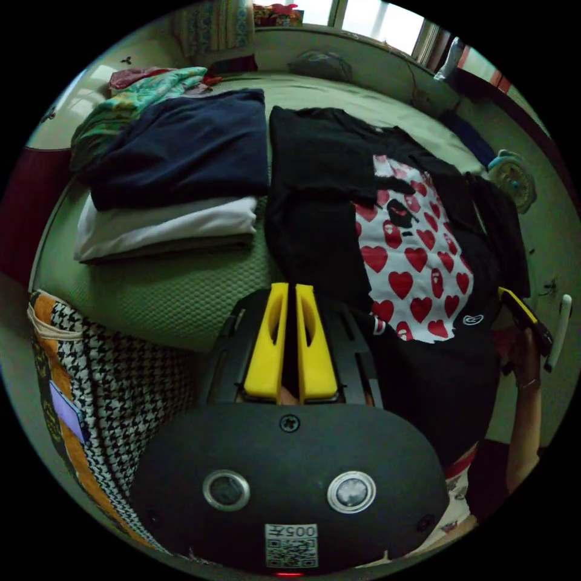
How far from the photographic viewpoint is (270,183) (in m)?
0.24

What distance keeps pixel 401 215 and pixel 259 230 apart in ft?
0.90

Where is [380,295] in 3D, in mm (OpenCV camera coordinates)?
(139, 0, 251)

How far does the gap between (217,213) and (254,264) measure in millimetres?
88

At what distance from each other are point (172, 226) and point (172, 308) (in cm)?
12.3

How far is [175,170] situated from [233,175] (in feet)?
0.30

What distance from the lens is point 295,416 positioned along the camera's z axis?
0.163ft

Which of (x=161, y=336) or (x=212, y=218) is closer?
(x=212, y=218)

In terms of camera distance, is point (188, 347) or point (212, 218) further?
point (188, 347)

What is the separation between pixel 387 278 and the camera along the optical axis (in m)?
0.25

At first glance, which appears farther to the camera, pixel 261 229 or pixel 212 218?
pixel 261 229

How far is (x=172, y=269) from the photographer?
22.4 centimetres

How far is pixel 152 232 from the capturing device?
186 mm

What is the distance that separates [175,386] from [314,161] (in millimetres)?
794

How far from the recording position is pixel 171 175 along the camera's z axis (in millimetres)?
171

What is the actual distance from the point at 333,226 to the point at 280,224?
87 mm

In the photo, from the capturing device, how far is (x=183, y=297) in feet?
0.74

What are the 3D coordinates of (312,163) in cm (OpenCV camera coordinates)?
(3.8, -25.1, 26.9)

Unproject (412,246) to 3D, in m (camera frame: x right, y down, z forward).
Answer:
(0.220, -0.089, 0.262)

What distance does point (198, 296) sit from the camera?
22.8 centimetres

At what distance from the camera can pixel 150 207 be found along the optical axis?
0.19m
